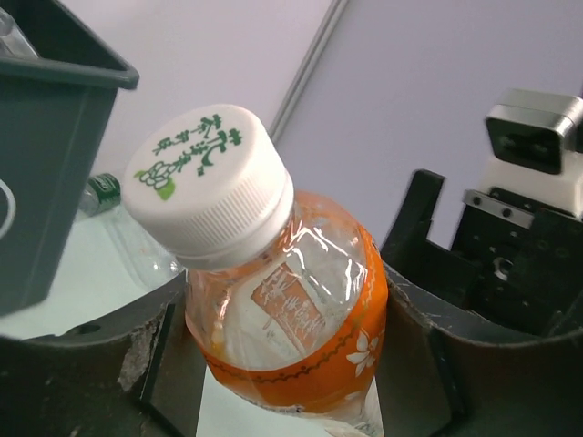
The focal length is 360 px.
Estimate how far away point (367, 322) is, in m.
0.094
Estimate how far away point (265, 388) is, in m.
0.091
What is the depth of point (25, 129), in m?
0.291
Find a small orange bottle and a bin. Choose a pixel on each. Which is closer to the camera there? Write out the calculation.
Small orange bottle: pixel (288, 291), depth ≈ 8.7 cm
Bin: pixel (57, 97), depth ≈ 29.0 cm
Depths: 8.7 < 29.0
Answer: small orange bottle
